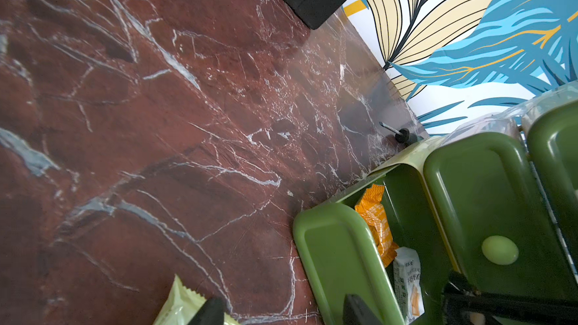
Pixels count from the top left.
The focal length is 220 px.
<question>how far forward along the gripper's pointing direction is the pale green packet at 172,320 relative to the finger tips
Report lengths in millimeters.</question>
<answer>5</answer>
<question>What left-right shift would put the TCP in line with the pale green packet at 172,320? Report lengths in millimeters. Positive means right.</question>
<answer>-54</answer>
